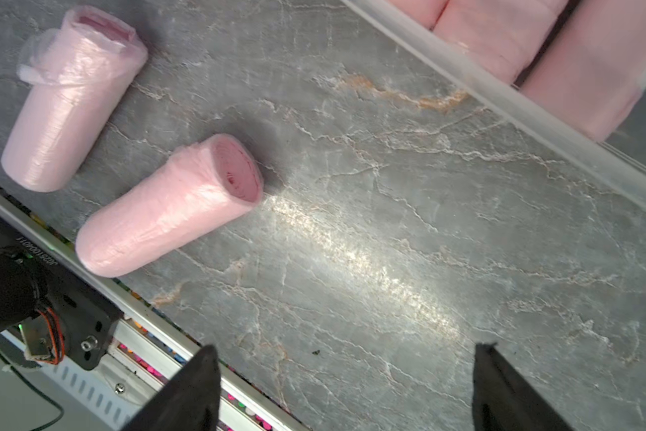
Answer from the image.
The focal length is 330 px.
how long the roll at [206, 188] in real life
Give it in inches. Looks like 5.5 in.
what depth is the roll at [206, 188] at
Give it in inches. Depth: 8.1 in.
